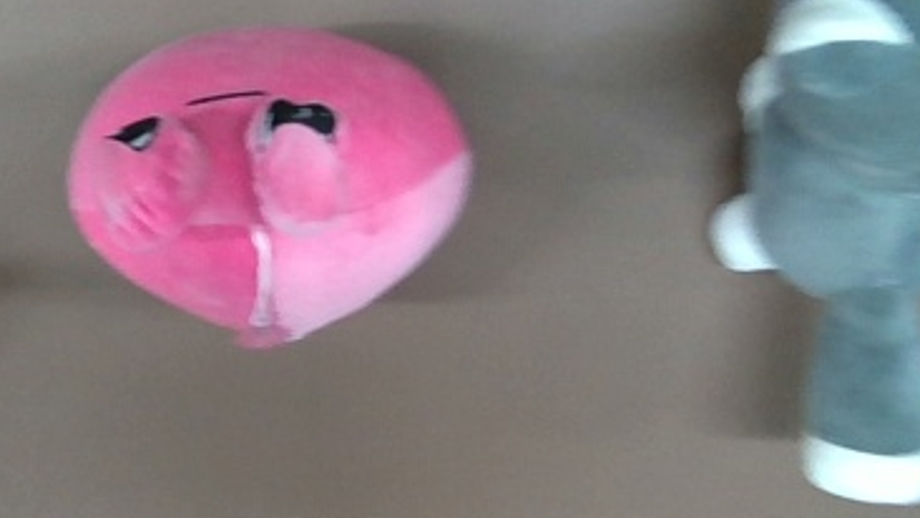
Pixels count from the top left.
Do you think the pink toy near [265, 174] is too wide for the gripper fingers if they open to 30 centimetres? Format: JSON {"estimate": false}
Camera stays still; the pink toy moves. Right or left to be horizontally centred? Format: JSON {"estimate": "right"}
